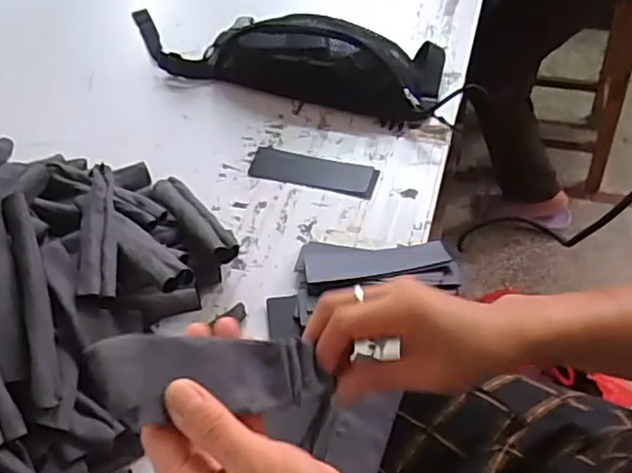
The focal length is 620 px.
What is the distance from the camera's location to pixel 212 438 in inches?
11.71

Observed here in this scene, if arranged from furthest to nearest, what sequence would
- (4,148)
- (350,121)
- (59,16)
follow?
(59,16)
(350,121)
(4,148)

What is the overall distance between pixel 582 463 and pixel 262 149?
0.493 m

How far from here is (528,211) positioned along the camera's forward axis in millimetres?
1588

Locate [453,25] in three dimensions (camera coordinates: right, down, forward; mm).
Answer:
(203, -313, 914)

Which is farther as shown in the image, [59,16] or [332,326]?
[59,16]

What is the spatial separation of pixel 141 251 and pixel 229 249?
8.6cm

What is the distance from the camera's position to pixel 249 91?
0.858 meters

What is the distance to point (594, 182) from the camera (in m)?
1.676

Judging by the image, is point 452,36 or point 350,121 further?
point 452,36

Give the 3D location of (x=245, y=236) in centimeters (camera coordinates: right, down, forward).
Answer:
(-8.1, -0.1, 70.8)

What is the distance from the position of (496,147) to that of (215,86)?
97.9 cm

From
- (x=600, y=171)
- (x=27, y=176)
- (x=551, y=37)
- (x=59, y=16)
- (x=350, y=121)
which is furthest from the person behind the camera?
(x=600, y=171)

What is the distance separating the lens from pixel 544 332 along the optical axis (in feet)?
1.291

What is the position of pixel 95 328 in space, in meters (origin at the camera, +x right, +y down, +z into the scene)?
(-0.195, 0.081, 0.547)

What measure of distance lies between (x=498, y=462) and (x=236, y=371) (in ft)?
1.110

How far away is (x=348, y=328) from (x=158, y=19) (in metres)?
0.965

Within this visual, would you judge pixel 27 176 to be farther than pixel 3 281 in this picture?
Yes

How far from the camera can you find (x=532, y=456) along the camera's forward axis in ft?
1.890

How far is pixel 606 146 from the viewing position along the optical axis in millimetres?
1566

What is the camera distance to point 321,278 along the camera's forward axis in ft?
2.074

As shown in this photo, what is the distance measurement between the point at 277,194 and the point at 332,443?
32.8 centimetres

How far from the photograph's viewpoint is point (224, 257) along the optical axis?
61.8cm
